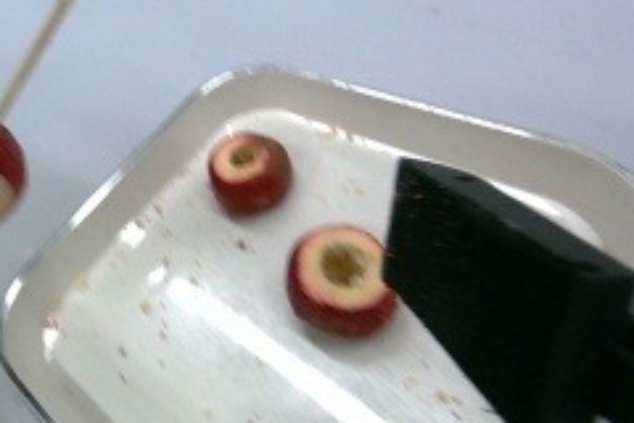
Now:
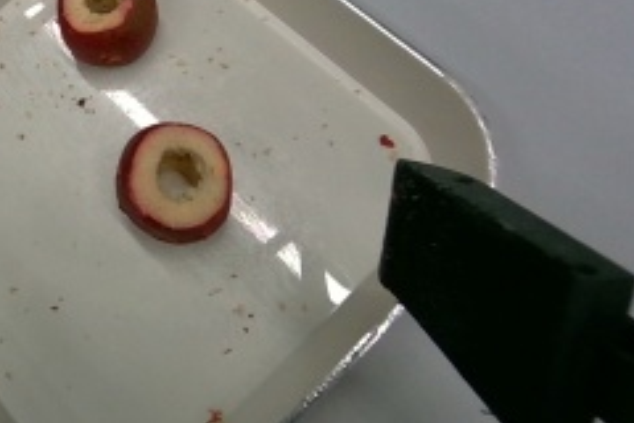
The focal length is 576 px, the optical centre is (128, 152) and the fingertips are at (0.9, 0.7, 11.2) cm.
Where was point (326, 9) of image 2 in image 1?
[432, 126]
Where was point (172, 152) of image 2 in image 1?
[332, 252]
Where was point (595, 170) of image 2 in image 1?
out of view
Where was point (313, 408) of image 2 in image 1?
out of view
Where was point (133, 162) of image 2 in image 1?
[298, 261]
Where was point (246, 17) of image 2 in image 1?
[369, 153]
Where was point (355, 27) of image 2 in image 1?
[466, 131]
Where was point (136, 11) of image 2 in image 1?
[273, 160]
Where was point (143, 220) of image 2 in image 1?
[321, 311]
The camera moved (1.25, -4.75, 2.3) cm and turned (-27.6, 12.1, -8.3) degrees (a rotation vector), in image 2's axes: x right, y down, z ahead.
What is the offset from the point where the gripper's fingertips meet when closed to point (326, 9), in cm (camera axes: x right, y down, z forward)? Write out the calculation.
Same point in image 1: (432, 126)
Lens distortion: small
Without the rotation = (432, 126) rotated by (27.6, -12.1, 8.3) degrees = (338, -125)
Parallax in y = -125 - 9 = -134 px
Pixels from centre = -125 - 152 = -277 px
Depth = (focal length × move down - pixels from centre × move ahead) / parallax = (576 × (-4.75) - (-277) × 2.3) / (-134) = (-2736 - (-637.1)) / (-134) = -2098.9 / (-134) = 15.7 cm
Right of the camera = (x - centre x) × depth / focal length = (326 - 128) × 15.7 / 576 = 5.4 cm
Down from the camera = (y - centre y) × depth / focal length = (9 - 152) × 15.7 / 576 = -3.9 cm
Offset = (right, down, depth) - fingertips = (5.4, -3.9, 15.7) - (0.9, 0.7, 11.2) = (4.5, -4.6, 4.5) cm
Between the fingers? no
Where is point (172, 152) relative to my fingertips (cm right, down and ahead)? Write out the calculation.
Same point in image 1: (332, 252)
Lens distortion: small
Without the rotation = (332, 252) rotated by (27.6, -12.1, 8.3) degrees = (209, -11)
Parallax in y = -11 - 152 = -163 px
Pixels from centre = -11 - 152 = -163 px
Depth = (focal length × move down - pixels from centre × move ahead) / parallax = (576 × (-4.75) - (-163) × 2.3) / (-163) = (-2736 - (-374.9)) / (-163) = -2361.1 / (-163) = 14.5 cm
Right of the camera = (x - centre x) × depth / focal length = (172 - 128) × 14.5 / 576 = 1.1 cm
Down from the camera = (y - centre y) × depth / focal length = (152 - 152) × 14.5 / 576 = 0.0 cm
Offset = (right, down, depth) - fingertips = (1.1, 0.0, 14.5) - (0.9, 0.7, 11.2) = (0.2, -0.7, 3.3) cm
Between the fingers? no
